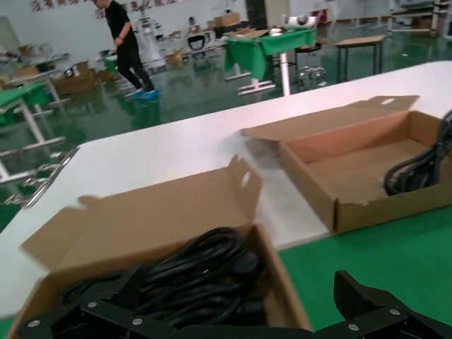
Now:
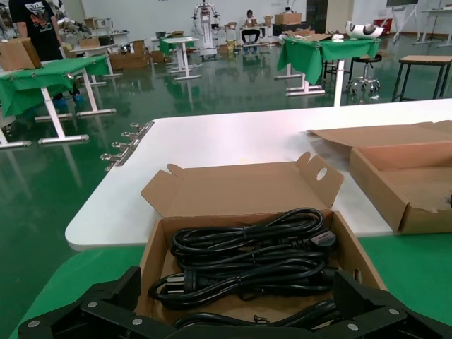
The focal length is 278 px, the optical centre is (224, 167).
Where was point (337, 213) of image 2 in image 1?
[259, 226]
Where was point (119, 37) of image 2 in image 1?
[60, 61]
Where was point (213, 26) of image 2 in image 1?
[158, 37]
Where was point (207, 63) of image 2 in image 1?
[157, 75]
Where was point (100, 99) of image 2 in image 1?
[50, 129]
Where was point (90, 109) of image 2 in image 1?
[36, 142]
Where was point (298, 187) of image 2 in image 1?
[223, 199]
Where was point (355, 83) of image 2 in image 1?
[302, 73]
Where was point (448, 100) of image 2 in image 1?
[381, 75]
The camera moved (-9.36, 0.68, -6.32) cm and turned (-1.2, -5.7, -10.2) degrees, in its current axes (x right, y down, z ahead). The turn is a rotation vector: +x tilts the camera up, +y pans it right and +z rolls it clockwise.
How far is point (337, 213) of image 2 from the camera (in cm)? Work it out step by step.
Same point in image 1: (259, 226)
Lens distortion: small
With the camera's turn undone = (259, 226) rotated by (1.2, 5.7, 10.2) degrees = (276, 229)
Disparity in x = 276 − 337 = -61 px
Pixels from centre = 276 − 224 = 52 px
Depth = (focal length × move right − pixels from centre × move ahead) / disparity = (278 × (-9.36) − 52 × (-6.32)) / (-61) = (-2602.08 − (-328.64)) / (-61) = -2273.44 / (-61) = 37.3 cm
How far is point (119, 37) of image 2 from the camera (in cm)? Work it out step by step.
Same point in image 1: (60, 61)
Lens distortion: small
With the camera's turn undone = (60, 61) rotated by (1.2, 5.7, 10.2) degrees = (114, 36)
Disparity in x = 114 − 119 = -5 px, too small to triangulate
Depth ≈ 652.4 cm
